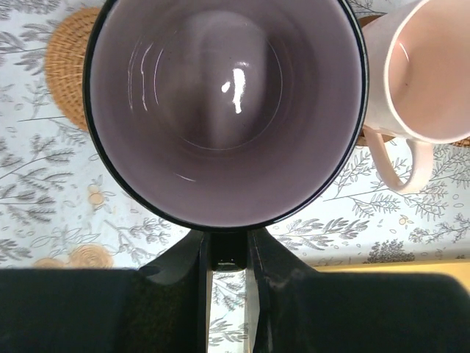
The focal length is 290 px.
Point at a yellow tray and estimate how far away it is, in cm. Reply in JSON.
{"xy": [396, 265], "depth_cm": 30.7}
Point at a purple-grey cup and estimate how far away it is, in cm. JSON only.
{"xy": [219, 110], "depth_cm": 12.8}
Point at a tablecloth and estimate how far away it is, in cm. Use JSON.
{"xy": [44, 190], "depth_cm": 25.1}
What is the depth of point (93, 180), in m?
0.253
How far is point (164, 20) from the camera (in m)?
0.101
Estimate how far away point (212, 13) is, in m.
0.112
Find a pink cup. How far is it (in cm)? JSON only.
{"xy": [430, 73], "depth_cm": 22.0}
